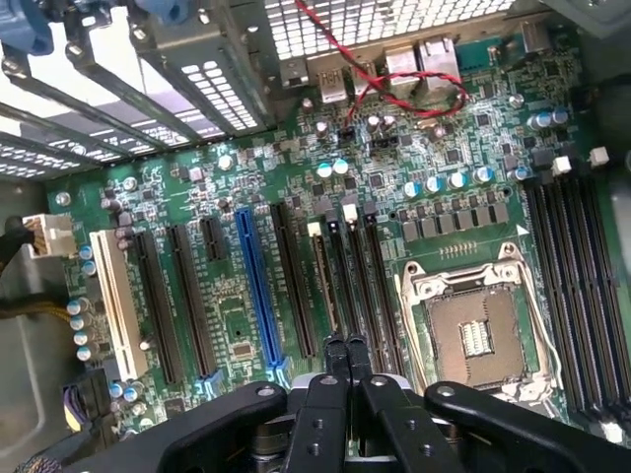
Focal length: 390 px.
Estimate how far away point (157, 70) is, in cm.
13.0
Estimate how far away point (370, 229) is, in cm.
22.0
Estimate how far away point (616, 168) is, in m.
0.214
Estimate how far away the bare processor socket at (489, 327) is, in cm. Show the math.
Actual span ≈ 7.5 cm
Edges: (410, 343), (541, 317)
Apparent span = √((541 − 410)² + (343 − 317)²) = 134 px
Distance from the camera = focal length × actual span / apparent span = 390 × 7.5 / 134 = 21.8 cm
